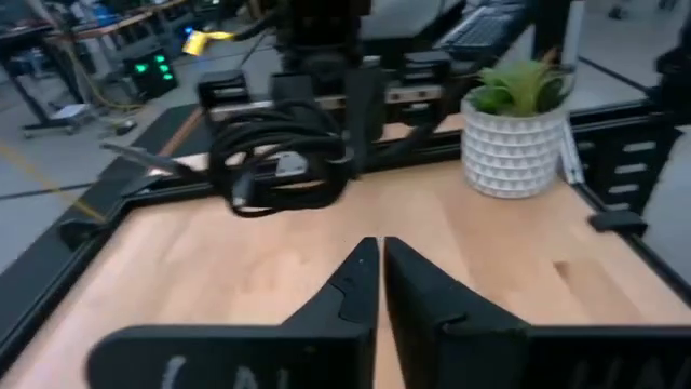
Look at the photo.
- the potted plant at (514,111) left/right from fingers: right by 0.206 meters
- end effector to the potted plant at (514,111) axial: 0.371 meters
